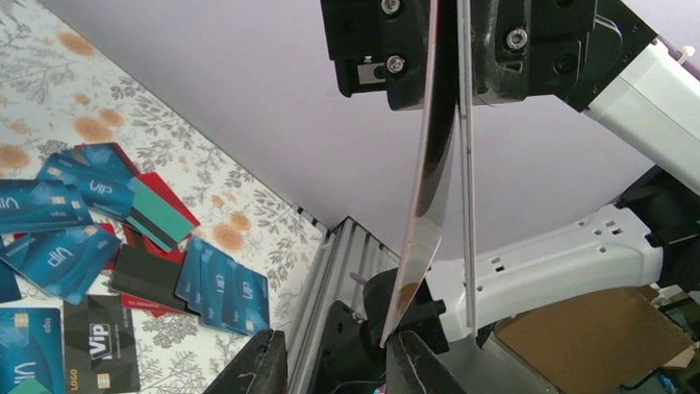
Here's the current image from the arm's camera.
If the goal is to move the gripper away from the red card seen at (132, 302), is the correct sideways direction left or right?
right
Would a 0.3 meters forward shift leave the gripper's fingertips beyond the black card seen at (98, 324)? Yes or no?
yes
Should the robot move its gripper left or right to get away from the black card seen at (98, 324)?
right
